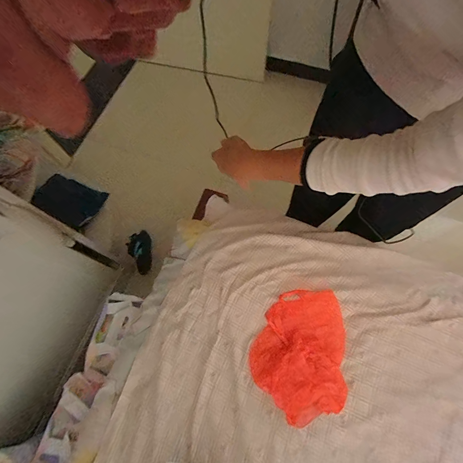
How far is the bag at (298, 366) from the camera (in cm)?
59.5
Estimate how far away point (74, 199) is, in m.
1.202
